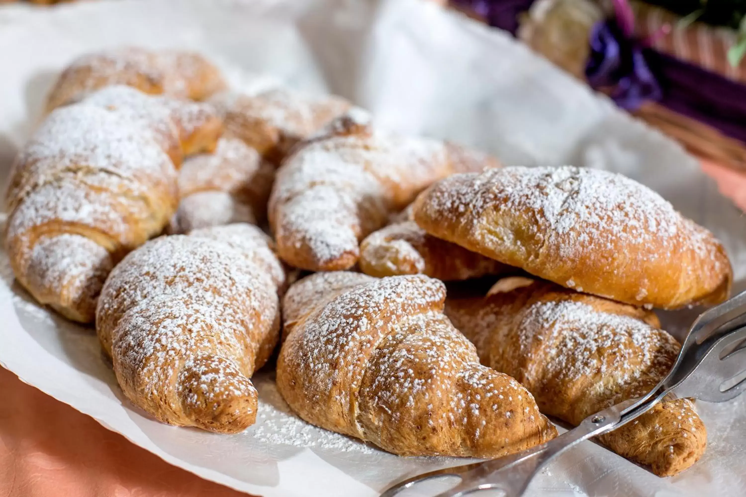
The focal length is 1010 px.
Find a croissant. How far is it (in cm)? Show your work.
Location: (581, 233)
Edge pixels: (424, 193), (731, 271)
Span in pixels = sqrt((731 - 424)**2 + (271 - 193)**2) = 317 px
True span ~ 12.5 cm
Depth = focal length * true span / span in pixels = 1010 * 12.5 / 317 = 39.8 cm
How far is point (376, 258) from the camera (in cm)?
42.8
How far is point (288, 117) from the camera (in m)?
0.552
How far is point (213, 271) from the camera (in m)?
0.404
